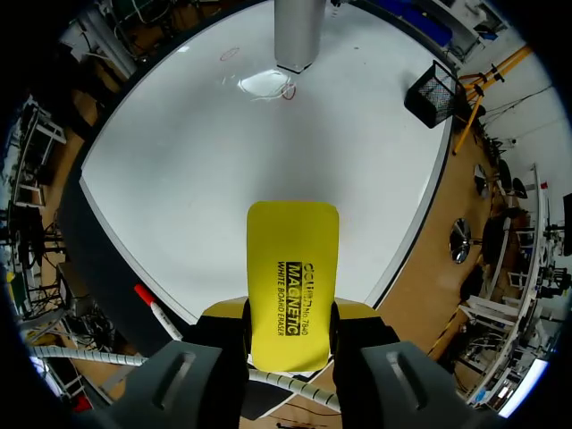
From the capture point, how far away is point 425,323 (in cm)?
23.7

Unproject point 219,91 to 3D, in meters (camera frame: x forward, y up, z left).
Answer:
(0.226, 0.195, 0.110)

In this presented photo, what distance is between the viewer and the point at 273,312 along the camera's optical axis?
3.39 inches

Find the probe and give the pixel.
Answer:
(297,37)

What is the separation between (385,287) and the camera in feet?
0.740

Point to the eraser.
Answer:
[294, 286]

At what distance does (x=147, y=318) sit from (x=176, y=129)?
29.4cm

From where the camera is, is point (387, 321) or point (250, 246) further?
point (387, 321)

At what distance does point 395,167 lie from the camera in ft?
0.777

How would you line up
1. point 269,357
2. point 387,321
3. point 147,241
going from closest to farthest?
point 269,357 → point 147,241 → point 387,321

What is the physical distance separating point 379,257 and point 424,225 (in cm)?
10.3

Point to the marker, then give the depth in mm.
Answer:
[156, 313], 196 mm

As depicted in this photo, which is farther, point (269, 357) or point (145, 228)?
point (145, 228)

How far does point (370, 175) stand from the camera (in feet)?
0.763

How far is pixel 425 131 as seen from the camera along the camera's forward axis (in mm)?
248

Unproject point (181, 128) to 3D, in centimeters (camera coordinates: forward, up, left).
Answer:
(21.9, 13.2, 15.9)

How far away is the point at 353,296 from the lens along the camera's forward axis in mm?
222

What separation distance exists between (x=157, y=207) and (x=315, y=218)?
8.96 inches

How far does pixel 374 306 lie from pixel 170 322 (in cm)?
29.8

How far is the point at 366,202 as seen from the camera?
23.0cm
